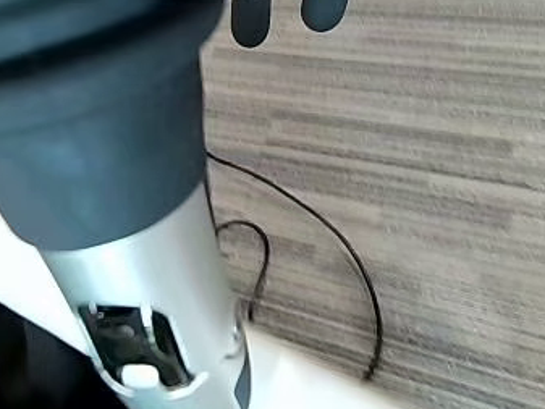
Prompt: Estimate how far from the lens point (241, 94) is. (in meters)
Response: Approximately 0.736 meters.

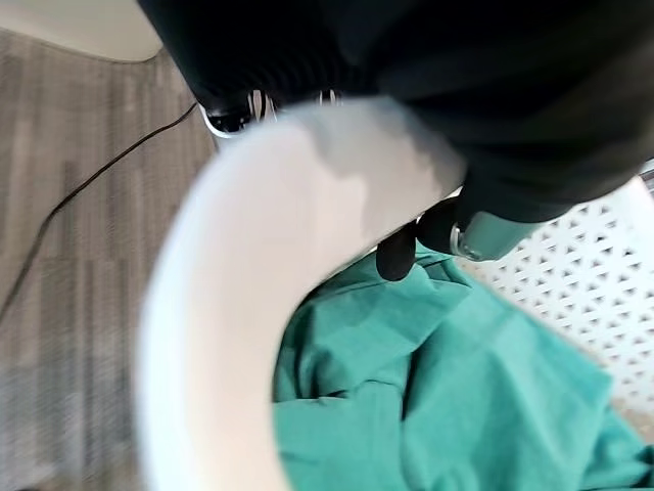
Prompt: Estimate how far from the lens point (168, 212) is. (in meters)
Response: Approximately 0.710 meters.

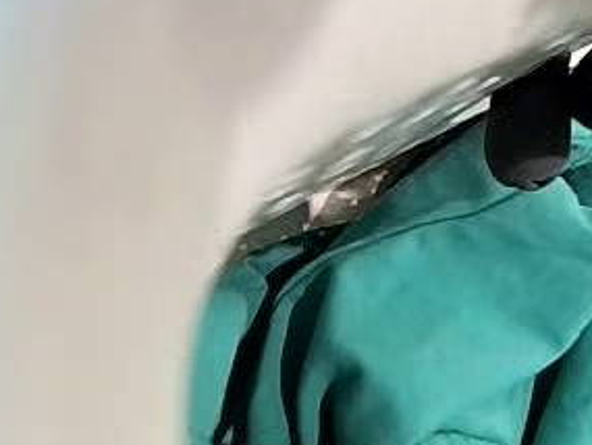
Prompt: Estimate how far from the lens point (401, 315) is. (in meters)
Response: Approximately 0.153 meters.

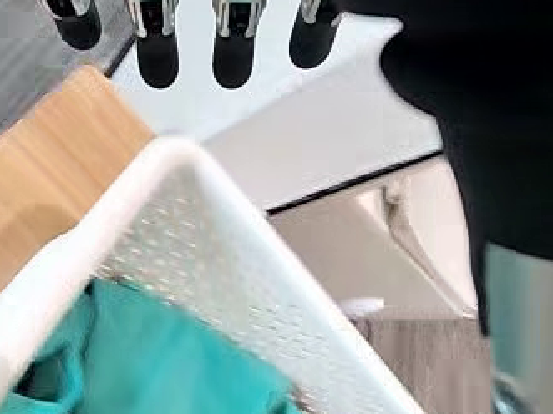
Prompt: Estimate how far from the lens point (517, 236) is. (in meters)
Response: Approximately 0.063 meters.

